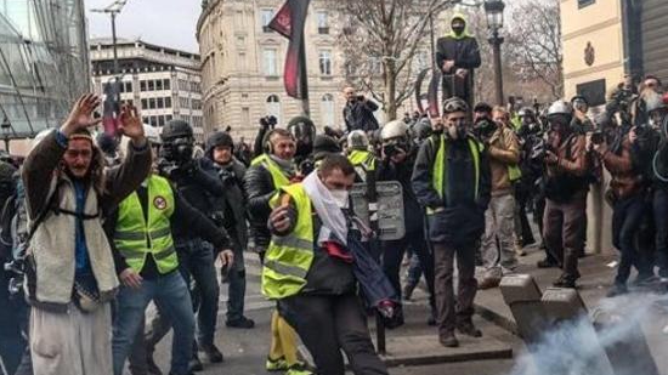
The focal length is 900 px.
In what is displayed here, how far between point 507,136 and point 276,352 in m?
3.23

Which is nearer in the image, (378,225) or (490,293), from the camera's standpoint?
(378,225)

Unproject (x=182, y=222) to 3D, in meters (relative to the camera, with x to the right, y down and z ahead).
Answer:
(-0.97, 0.23, 6.02)

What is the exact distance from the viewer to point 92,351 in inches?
193

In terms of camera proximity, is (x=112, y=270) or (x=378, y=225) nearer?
(x=112, y=270)

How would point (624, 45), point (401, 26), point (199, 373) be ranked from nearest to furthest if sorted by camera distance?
point (199, 373)
point (624, 45)
point (401, 26)

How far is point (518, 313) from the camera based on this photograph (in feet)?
14.0

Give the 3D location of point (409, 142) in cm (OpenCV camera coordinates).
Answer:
(66, -39, 769)

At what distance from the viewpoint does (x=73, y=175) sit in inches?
189

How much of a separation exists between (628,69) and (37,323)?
7.95 meters

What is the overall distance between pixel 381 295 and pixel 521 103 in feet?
44.6

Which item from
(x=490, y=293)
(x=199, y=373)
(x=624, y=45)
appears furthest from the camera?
(x=624, y=45)

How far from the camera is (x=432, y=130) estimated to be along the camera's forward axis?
7.05 metres

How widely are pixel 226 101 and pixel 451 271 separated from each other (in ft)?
211

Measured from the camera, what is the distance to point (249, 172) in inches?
243

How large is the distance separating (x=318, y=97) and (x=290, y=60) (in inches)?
2129

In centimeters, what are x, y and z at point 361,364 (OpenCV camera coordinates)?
(14, 85, 436)

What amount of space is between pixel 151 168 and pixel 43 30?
37940 mm

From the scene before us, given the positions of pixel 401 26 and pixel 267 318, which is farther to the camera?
pixel 401 26

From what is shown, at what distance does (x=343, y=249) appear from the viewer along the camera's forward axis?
4580 millimetres

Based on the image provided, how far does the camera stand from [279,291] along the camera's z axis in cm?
454

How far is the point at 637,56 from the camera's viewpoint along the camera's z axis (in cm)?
1053

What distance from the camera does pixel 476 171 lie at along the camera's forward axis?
660 centimetres
